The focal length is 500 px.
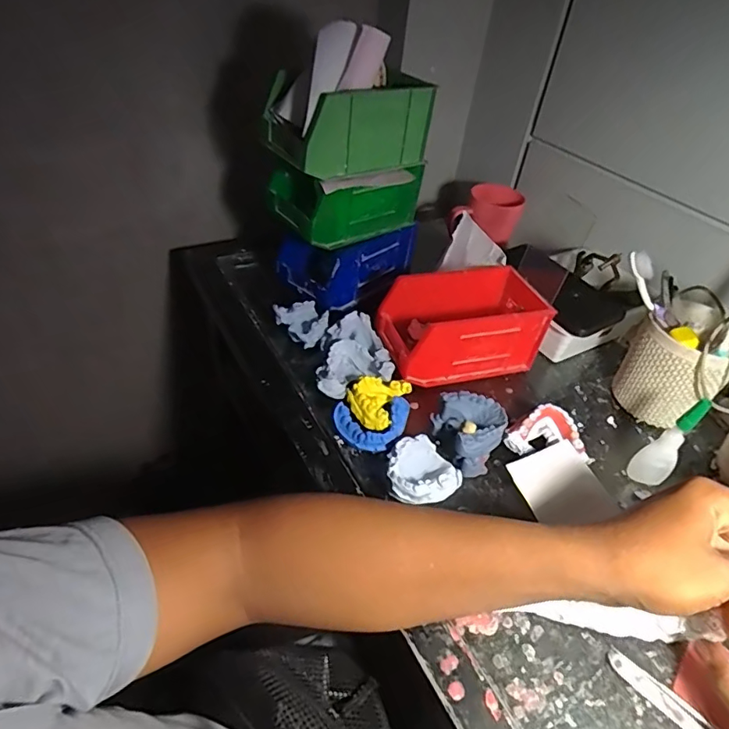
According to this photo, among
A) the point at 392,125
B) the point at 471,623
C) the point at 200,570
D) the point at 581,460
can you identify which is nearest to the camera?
the point at 200,570

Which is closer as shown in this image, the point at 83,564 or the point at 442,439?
the point at 83,564

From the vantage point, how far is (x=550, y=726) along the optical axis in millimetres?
326

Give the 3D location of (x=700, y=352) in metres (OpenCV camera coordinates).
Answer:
(0.316, -0.011, 0.467)

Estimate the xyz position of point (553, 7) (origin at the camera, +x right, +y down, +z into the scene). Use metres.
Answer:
(0.283, -0.533, 0.742)

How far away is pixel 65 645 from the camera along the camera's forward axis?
0.257m

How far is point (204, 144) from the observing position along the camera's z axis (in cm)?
64.3

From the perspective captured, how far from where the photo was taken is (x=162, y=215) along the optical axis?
0.772 metres

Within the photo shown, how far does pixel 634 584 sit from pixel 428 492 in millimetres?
167

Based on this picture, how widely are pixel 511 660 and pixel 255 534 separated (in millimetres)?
203

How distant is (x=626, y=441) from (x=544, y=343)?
0.136 m

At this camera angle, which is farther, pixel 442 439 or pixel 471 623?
pixel 442 439

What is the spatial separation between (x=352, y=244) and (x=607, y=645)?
463 mm

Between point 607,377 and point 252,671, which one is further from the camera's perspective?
point 607,377

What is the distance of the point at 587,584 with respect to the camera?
0.309 meters

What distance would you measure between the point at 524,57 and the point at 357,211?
45.2 centimetres

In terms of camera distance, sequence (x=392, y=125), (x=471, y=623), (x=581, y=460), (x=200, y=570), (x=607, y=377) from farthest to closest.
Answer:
(x=607, y=377) → (x=392, y=125) → (x=581, y=460) → (x=471, y=623) → (x=200, y=570)

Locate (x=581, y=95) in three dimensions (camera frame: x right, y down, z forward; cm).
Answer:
(29.0, -35.9, 66.4)

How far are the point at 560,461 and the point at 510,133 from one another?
0.618 m

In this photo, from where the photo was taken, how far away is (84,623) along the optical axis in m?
0.268

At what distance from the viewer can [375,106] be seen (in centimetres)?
49.6

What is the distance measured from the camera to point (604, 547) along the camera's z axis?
0.310 m

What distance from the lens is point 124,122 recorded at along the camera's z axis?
574mm
